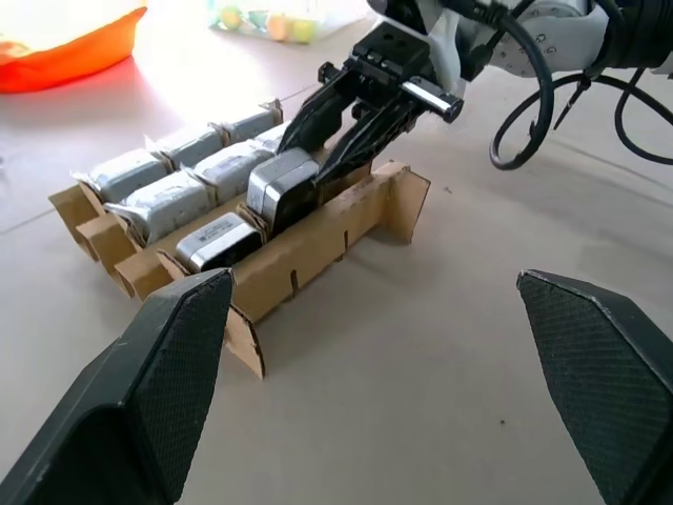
The surface at column 149, row 327 or the surface at column 84, row 49, farther from camera? Answer: the surface at column 84, row 49
Find the distance between the surface at column 591, row 271 and the camera. Use mm. Roughly is fine. Answer: approximately 261 mm
Which one is closer to the lens, the surface at column 644, row 411 or the surface at column 455, row 213, in this image? Answer: the surface at column 644, row 411
Judging from the image, how far is the surface at column 637, row 403 from the surface at column 639, row 66 (mm)? Roughly is fine. Answer: approximately 306 mm
I want to know how far the surface at column 591, row 271 is from the surface at column 644, row 411. Use mm. Roughly is fine. Answer: approximately 231 mm
how far is the surface at column 84, row 49 from the surface at column 455, row 213 in real life
Use mm. Roughly is fine. Answer: approximately 424 mm
